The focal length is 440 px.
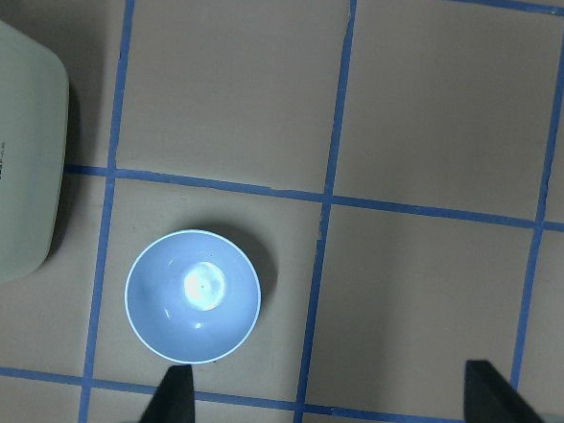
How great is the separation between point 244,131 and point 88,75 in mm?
180

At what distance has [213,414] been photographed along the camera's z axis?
0.508m

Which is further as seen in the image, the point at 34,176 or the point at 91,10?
the point at 91,10

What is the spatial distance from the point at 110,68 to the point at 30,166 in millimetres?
144

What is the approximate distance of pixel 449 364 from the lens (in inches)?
19.78

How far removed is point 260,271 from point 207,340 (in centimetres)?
9.2

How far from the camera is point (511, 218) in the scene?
495 millimetres

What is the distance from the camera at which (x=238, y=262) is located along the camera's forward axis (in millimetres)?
475

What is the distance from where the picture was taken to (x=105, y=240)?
0.501 m

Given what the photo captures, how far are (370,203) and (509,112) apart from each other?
186 millimetres

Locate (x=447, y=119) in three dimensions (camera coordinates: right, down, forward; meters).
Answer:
(0.184, -0.103, 0.492)

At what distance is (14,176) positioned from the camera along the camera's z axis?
398 millimetres

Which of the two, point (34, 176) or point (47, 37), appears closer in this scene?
point (34, 176)

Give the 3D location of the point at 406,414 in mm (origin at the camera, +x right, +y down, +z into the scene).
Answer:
(142, 233, 505)

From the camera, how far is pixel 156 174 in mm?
497

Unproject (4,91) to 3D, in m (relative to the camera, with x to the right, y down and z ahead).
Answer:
(-0.231, -0.100, 0.375)

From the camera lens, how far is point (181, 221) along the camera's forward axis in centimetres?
50.1

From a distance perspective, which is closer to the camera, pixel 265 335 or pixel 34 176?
pixel 34 176

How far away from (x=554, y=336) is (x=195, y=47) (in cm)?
51.9

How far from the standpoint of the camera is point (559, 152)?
49.3 cm

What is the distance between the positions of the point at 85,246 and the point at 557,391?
22.14 inches
